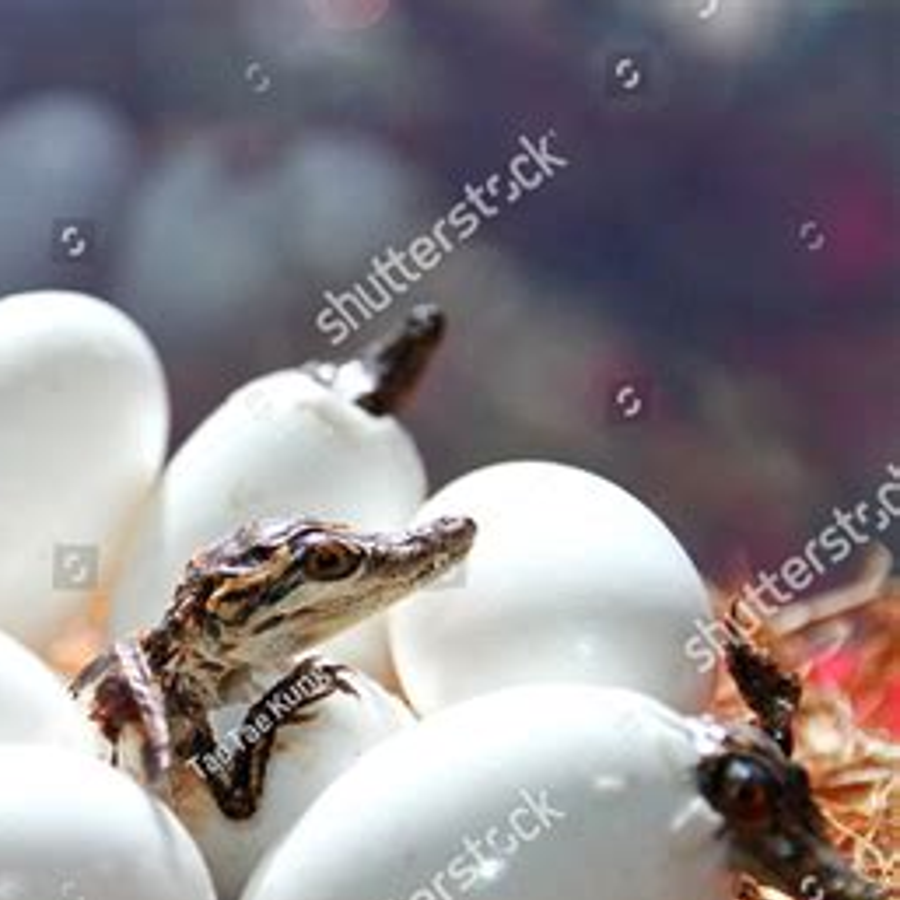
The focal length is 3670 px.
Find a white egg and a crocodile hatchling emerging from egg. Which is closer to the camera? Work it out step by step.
White egg: pixel (488, 891), depth ≈ 48.7 cm
Crocodile hatchling emerging from egg: pixel (253, 646), depth ≈ 53.8 cm
Compare the depths: 48.7 < 53.8
Answer: white egg
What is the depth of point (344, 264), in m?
0.587
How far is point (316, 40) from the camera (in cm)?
57.3
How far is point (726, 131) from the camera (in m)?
0.570
